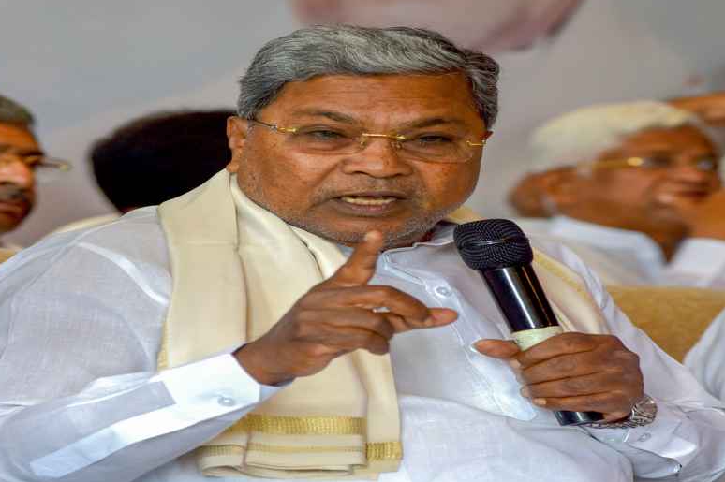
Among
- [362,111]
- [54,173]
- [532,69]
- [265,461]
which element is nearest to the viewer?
[265,461]

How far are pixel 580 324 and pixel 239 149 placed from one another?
85 cm

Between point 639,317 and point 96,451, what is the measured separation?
1836 millimetres

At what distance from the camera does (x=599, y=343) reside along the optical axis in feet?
7.76

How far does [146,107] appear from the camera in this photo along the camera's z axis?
16.4 feet

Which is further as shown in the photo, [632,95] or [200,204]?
[632,95]

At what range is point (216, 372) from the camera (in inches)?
80.1

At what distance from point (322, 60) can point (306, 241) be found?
38 cm

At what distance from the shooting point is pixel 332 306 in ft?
6.28

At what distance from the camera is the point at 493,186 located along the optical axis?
553cm

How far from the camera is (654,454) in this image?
2.66m

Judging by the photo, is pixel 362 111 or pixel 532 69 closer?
pixel 362 111

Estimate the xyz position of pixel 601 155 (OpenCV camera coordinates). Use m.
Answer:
(1.07, -0.38, 5.76)

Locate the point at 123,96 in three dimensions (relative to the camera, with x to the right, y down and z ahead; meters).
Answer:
(-0.93, -0.56, 4.97)

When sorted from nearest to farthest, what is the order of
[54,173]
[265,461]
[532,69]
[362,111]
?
[265,461] → [362,111] → [54,173] → [532,69]

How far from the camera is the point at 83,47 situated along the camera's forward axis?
192 inches

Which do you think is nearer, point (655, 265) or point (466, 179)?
point (466, 179)

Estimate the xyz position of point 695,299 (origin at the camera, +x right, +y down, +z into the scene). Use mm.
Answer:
(935, 163, 3601)

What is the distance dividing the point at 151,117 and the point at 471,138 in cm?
245

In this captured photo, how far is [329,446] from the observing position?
89.7 inches

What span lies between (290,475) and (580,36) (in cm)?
394

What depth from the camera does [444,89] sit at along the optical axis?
9.09ft

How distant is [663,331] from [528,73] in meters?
2.41
